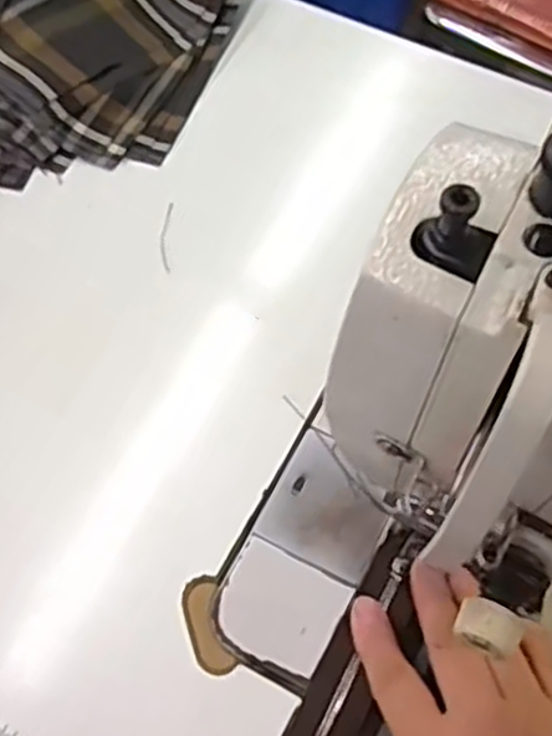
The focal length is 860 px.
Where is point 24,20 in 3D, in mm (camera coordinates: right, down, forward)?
(-161, -223, 548)

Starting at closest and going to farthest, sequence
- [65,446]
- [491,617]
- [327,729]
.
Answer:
1. [491,617]
2. [327,729]
3. [65,446]

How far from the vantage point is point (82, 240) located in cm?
50.9

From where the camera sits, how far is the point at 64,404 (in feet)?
1.655

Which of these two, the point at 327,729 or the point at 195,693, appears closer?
the point at 327,729

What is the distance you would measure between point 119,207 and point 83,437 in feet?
0.458

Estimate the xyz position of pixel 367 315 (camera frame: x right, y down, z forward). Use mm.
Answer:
(25, -15, 236)

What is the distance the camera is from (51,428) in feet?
1.652

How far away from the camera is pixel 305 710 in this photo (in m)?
0.373

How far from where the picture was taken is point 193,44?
0.585 m

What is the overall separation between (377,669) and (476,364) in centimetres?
18.5

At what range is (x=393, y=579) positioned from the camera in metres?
0.400

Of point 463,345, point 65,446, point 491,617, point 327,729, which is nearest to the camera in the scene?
point 463,345

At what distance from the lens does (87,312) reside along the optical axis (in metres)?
0.500

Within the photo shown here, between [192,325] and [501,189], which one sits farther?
[192,325]

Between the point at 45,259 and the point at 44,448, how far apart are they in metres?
0.110

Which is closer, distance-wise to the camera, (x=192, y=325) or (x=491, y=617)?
(x=491, y=617)

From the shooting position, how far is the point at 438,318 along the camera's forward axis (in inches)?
8.82

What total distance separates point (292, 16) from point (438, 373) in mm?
453

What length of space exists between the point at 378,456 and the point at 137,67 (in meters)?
0.382

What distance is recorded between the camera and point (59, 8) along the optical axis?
56.3 centimetres

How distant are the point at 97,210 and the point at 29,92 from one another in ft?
0.287

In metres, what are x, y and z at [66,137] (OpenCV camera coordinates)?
(-0.129, -0.143, 0.529)
